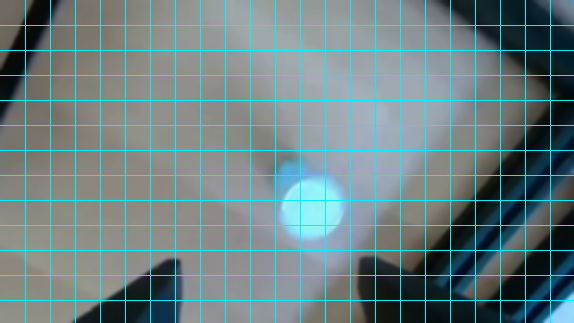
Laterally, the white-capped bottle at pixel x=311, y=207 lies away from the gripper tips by 0.02 meters right.
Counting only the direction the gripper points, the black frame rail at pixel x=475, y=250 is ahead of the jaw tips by 0.10 meters.
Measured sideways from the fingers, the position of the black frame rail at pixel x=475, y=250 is 0.12 meters right.
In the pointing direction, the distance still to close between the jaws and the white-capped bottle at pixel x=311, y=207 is 0.05 meters.
